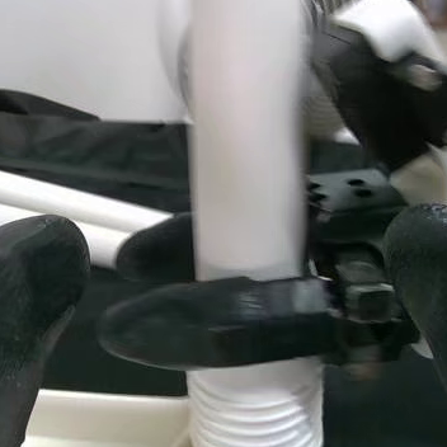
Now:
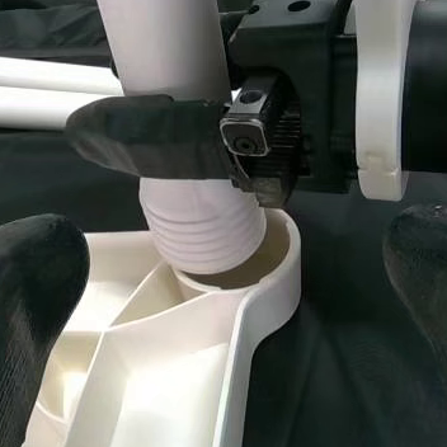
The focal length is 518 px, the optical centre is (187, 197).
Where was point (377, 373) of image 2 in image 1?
out of view
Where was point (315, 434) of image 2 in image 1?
out of view
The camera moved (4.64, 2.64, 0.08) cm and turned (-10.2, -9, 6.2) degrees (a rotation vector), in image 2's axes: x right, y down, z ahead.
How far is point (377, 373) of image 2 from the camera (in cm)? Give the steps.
Match in image 1: out of view, so can't triangulate
Depth ≈ 17.5 cm
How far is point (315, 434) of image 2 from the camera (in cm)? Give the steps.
Match in image 1: out of view, so can't triangulate
Depth ≈ 16.4 cm
